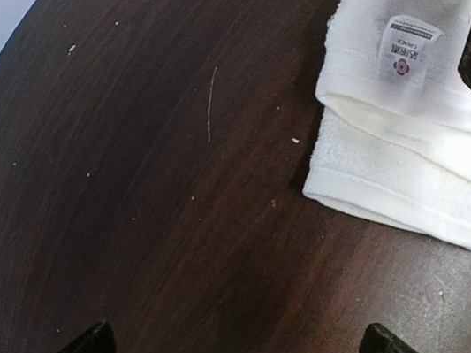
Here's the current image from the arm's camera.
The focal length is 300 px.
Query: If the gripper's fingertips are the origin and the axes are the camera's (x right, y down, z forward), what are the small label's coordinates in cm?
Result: 9.9, -14.2, 4.4
